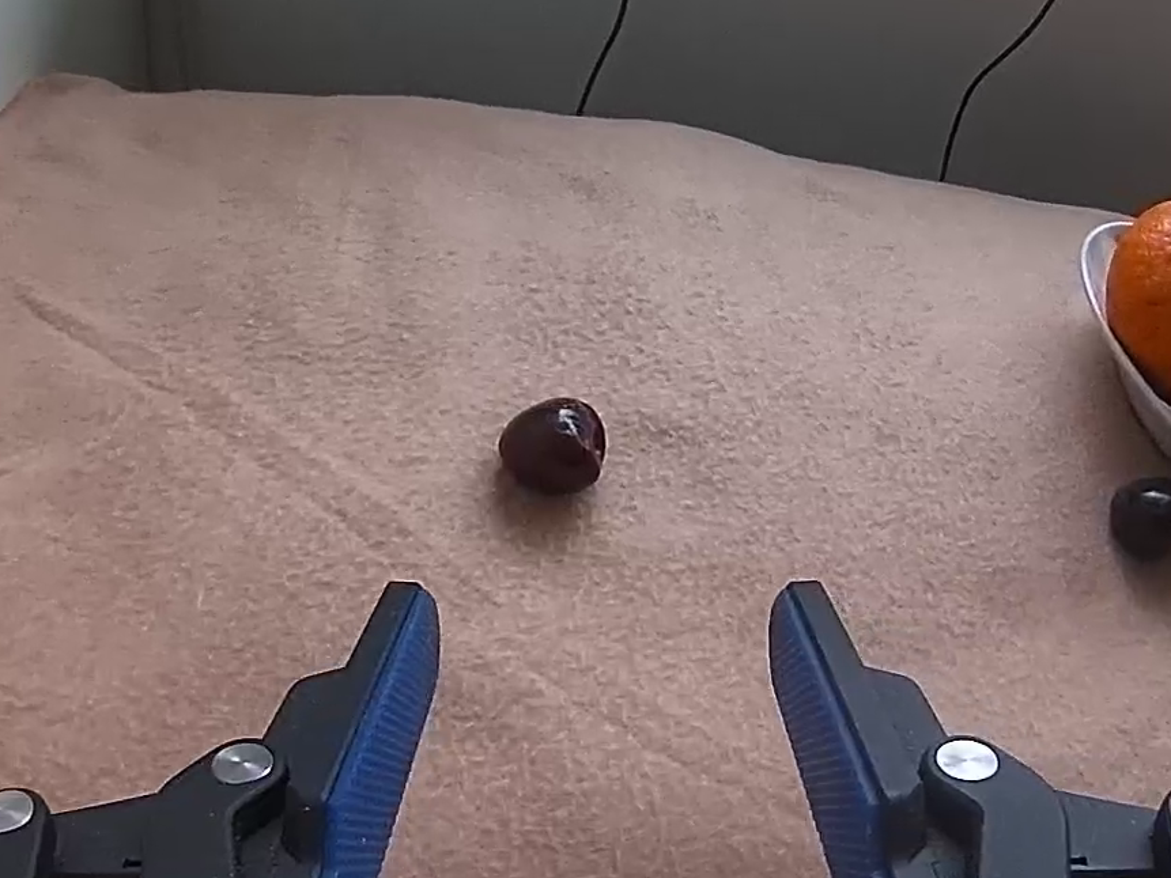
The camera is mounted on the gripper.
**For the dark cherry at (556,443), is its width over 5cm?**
No.

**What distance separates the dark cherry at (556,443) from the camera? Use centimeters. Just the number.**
19

